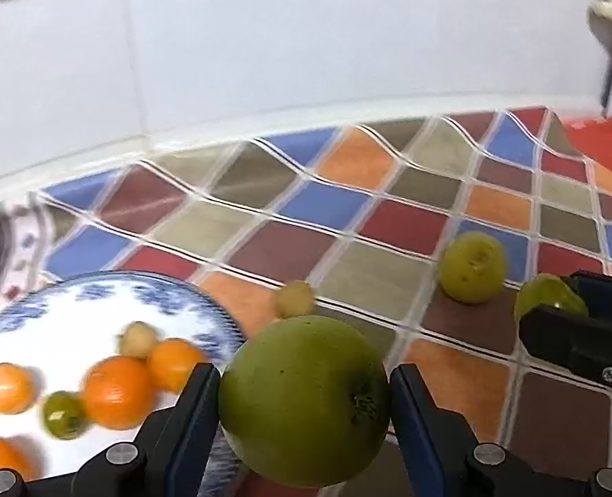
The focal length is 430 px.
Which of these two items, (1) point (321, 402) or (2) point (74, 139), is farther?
(2) point (74, 139)

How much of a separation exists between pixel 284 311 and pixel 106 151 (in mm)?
248

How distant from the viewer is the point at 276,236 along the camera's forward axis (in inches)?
13.75

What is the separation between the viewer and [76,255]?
0.33 m

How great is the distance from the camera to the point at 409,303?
11.32 inches

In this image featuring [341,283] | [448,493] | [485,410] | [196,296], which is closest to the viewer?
[448,493]

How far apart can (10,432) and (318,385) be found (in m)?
0.22

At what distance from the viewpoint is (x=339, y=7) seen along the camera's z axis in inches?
14.76

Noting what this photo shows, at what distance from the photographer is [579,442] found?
19.2 cm

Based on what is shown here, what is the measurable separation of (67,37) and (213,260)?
0.24 metres

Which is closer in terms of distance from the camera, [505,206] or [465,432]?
[465,432]

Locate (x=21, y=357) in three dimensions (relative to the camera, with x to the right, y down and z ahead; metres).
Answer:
(-0.192, 0.072, 0.236)

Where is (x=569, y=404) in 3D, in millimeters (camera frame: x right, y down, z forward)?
(162, 94, 213)

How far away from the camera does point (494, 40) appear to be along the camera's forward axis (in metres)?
0.46

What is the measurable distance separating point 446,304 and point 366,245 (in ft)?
0.28

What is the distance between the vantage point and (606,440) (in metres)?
0.19

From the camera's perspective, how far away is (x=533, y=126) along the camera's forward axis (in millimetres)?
506
